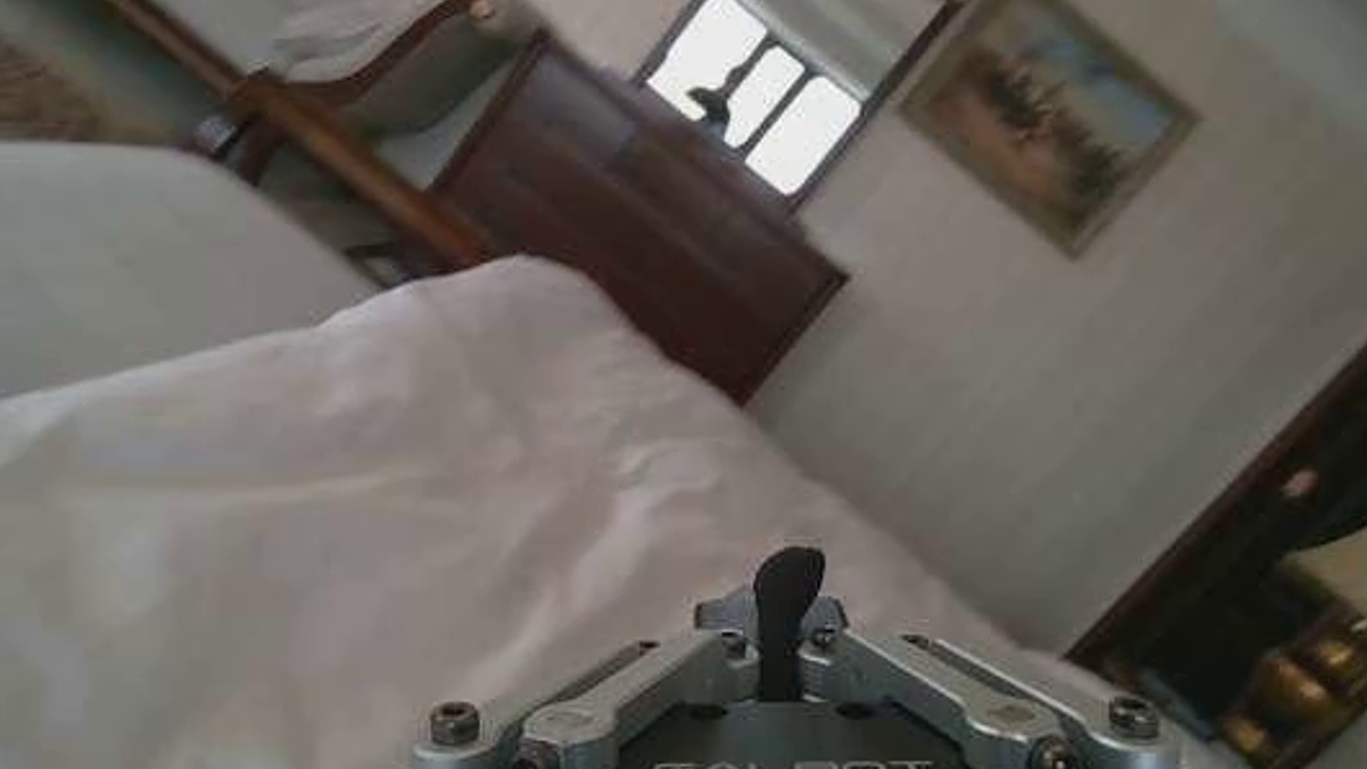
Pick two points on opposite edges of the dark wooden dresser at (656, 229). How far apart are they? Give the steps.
Physical size ≈ 108.0 cm
Opposite edges: (488, 111), (800, 330)
Size in pixels = √((800 − 488)² + (330 − 111)²) = 381 px
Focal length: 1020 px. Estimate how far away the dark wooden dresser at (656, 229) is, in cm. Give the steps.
Depth = focal length × physical size ÷ size in pixels = 1020 × 108.0 ÷ 381 = 289.1 cm
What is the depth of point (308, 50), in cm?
266.1
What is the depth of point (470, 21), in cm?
261.1
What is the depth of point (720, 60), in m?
3.20
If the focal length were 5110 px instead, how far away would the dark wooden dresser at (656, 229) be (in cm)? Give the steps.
Depth = focal length × physical size ÷ size in pixels = 5110 × 108.0 ÷ 381 = 1448.5 cm
